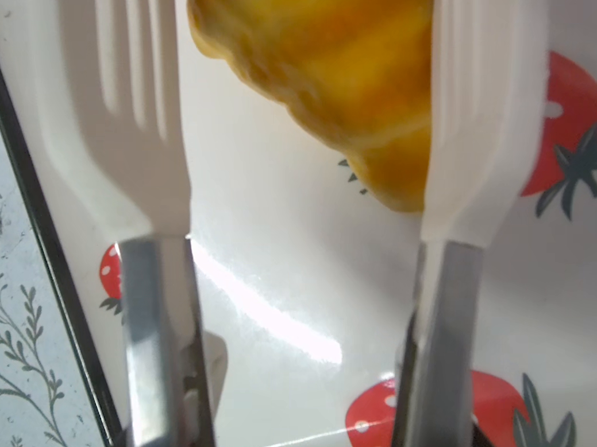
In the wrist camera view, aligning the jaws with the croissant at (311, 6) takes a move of three millimetres to the right and seventy-nine millimetres up.
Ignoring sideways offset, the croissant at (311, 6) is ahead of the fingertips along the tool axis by forty millimetres.
